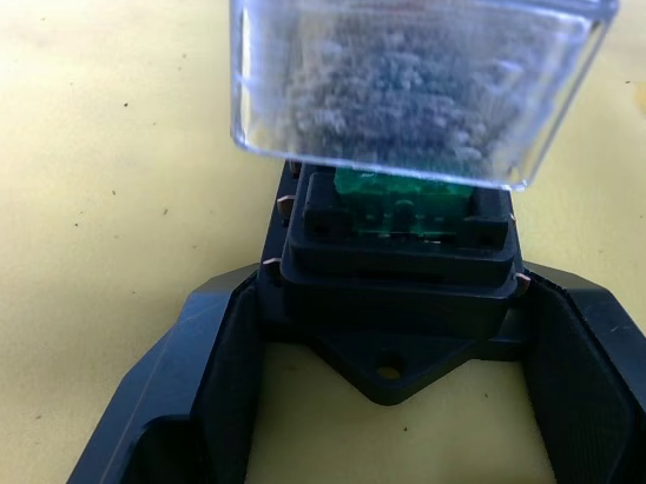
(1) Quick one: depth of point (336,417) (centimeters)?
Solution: Point (336,417) sits about 8.8cm away.
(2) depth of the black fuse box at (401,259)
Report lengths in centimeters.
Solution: I'd estimate 7.4cm.
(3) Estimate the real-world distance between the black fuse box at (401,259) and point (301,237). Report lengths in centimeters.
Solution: Just about 1.7cm.
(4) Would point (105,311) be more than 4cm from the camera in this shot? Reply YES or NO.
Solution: YES
